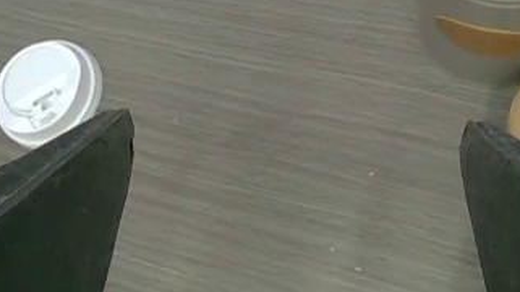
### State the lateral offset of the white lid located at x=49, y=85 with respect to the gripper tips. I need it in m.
Left: 0.201 metres.

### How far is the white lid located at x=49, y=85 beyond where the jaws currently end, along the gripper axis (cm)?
22.2 centimetres.

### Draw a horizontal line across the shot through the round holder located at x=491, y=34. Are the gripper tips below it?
Yes.

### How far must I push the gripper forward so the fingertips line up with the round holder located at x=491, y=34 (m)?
0.157 metres.

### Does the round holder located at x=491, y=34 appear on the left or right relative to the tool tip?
Right.

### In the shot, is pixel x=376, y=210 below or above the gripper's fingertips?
Below.

